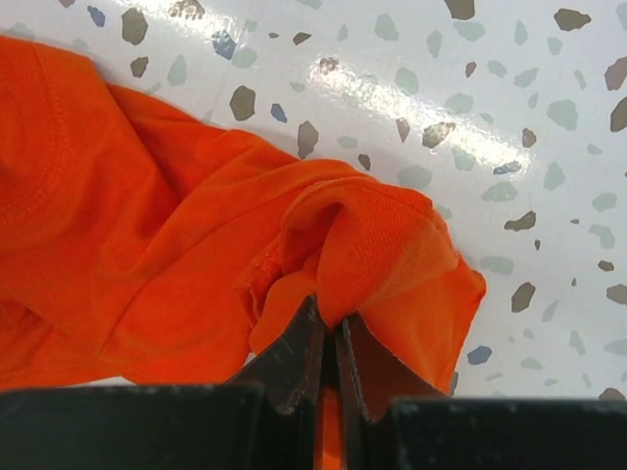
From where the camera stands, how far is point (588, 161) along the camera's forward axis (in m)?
0.27

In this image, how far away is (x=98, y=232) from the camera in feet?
0.84

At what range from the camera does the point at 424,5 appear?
0.25 m

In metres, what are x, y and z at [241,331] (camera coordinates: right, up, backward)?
(-0.037, -0.050, -0.244)

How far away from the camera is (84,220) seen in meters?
0.25

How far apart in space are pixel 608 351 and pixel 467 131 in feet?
0.55

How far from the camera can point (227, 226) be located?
227mm

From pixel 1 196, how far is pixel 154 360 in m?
0.12

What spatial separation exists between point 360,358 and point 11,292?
0.788 ft

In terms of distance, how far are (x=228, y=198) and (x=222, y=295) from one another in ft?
0.17

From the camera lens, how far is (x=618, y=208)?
26.9 centimetres

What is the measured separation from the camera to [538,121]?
0.860 feet

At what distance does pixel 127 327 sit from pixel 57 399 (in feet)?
0.81

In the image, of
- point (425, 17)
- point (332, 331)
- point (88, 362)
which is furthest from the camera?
point (88, 362)

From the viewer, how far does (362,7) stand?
25.5 cm

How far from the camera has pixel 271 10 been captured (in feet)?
0.85

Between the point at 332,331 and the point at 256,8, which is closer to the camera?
the point at 332,331

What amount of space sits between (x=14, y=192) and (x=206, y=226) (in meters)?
0.11

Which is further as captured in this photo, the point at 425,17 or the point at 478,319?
the point at 478,319

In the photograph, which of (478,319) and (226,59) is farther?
(478,319)

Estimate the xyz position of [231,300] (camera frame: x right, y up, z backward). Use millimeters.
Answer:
(-42, -33, -241)

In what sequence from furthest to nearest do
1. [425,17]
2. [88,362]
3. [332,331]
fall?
1. [88,362]
2. [425,17]
3. [332,331]

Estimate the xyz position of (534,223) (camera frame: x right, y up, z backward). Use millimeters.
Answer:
(132, 7, -274)
